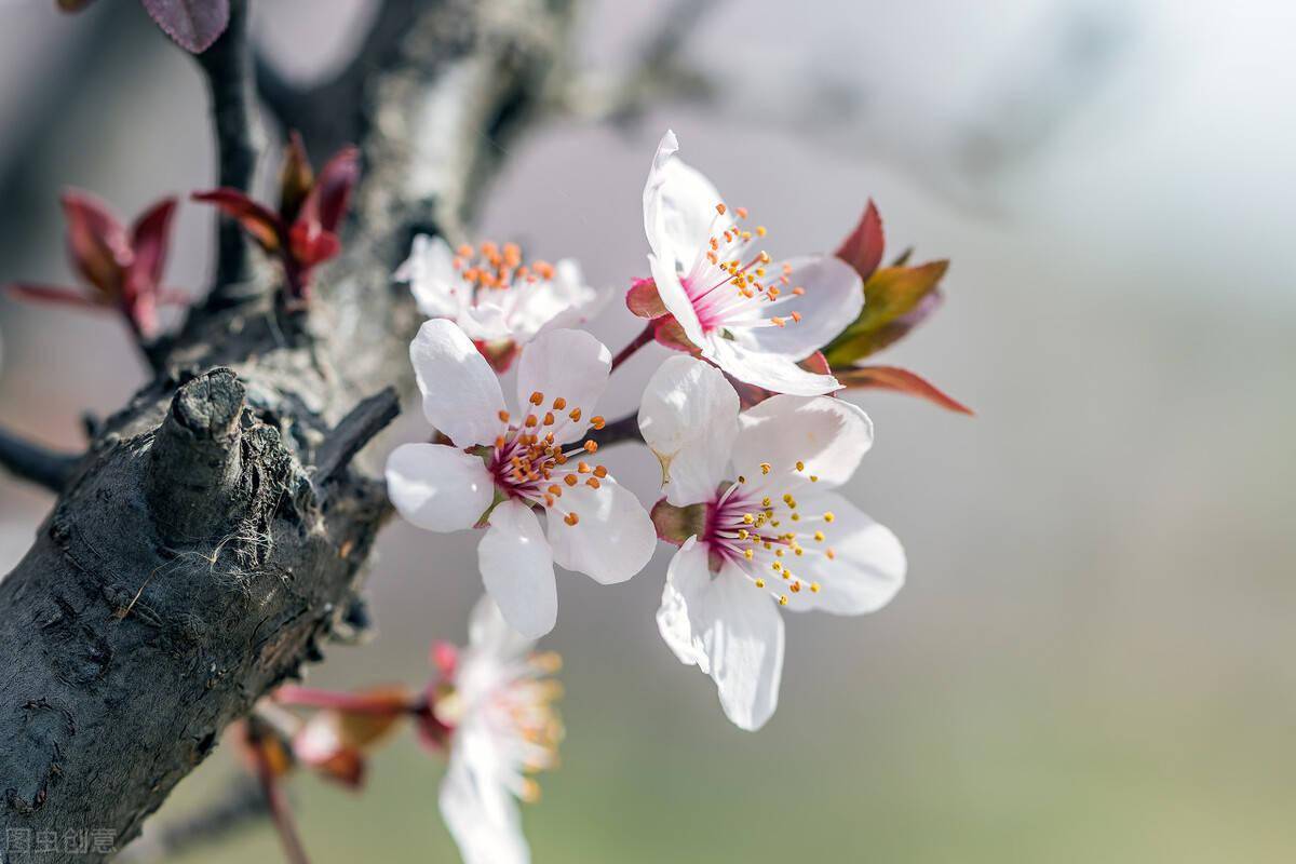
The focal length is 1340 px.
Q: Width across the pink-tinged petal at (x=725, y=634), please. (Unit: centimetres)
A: 0.7 centimeters
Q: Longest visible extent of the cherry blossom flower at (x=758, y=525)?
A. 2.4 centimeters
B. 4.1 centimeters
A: A.
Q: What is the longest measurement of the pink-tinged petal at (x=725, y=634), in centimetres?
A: 1.3 centimeters
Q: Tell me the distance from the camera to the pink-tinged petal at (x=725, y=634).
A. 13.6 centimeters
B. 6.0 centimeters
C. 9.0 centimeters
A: C.
